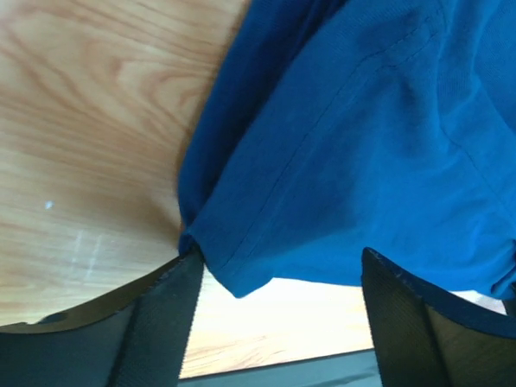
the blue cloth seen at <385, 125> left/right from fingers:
Right 43mm
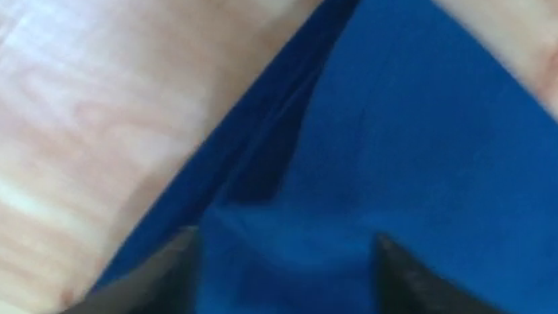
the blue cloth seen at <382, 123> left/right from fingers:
Right 38mm
